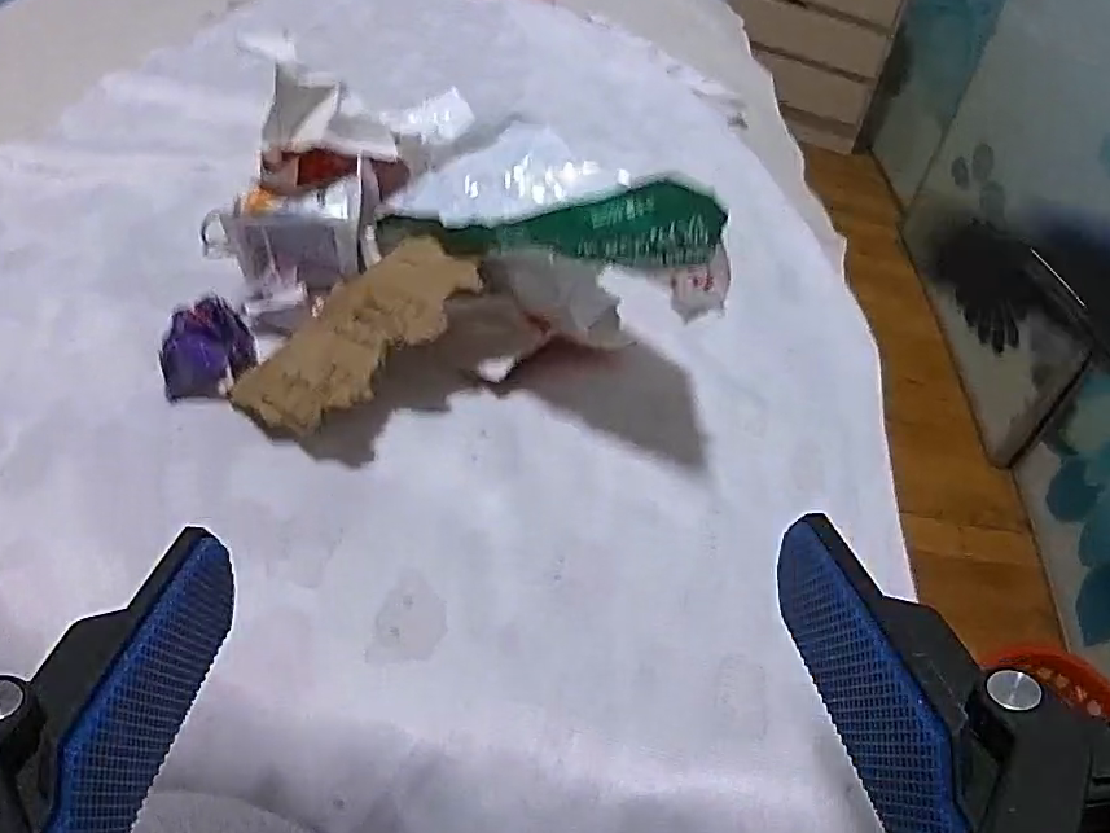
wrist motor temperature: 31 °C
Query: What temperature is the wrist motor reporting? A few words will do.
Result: 31 °C
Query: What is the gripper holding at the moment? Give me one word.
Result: Nothing
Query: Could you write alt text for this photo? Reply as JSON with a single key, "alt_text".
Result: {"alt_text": "A pile of crumpled wrappers and torn paper on a white cloth, seen between two blue-padded gripper jaws"}
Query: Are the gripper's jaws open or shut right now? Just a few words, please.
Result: Open, spread wide apart
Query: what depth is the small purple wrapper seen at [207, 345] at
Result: ~307 millimetres
